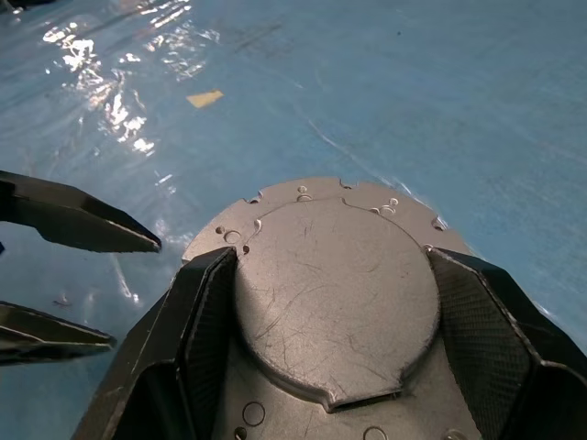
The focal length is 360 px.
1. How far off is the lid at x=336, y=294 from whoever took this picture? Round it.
Along the camera's viewing axis, the lid at x=336, y=294 is 9 cm out.
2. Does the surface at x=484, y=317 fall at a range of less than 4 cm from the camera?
no
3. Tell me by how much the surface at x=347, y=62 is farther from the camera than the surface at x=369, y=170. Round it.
With the surface at x=369, y=170 set to zero depth, the surface at x=347, y=62 sits at 8 cm.
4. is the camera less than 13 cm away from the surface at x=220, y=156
no
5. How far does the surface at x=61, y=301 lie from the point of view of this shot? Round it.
From the viewpoint of this photo, the surface at x=61, y=301 is 20 cm away.
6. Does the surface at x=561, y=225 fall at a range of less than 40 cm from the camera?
yes
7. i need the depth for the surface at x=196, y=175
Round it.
The distance from the camera to the surface at x=196, y=175 is 24 cm.
